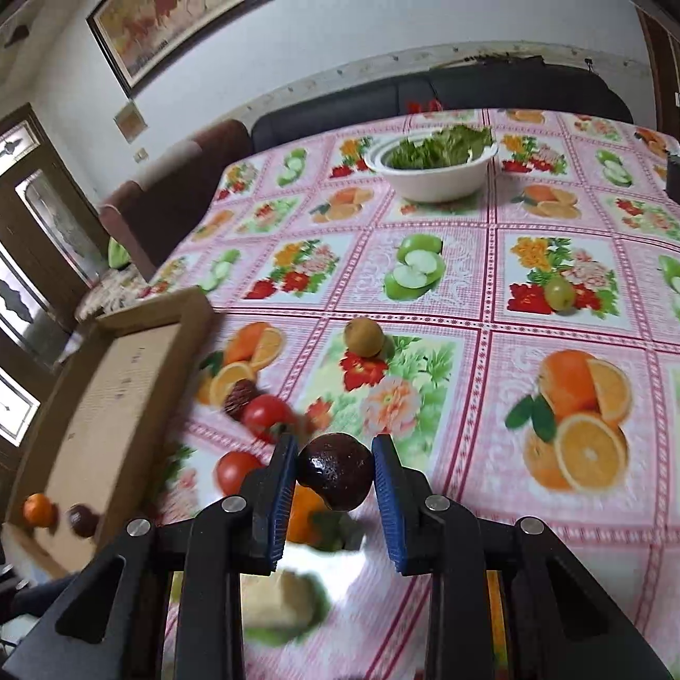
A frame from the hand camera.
Operator: How far from the camera would you say the dark glossy fruit located at (337, 466) is (centimeters)? Leave out the unit.
Robot: 10.8
Operator: How far from the camera would you say the small orange located at (566, 383) is (centimeters)? Leave out the unit.
Robot: 14.8
Operator: Ignore everything else; how wide is the dark glossy fruit located at (337, 466) (centimeters)? Leave out the unit.
Robot: 2.8
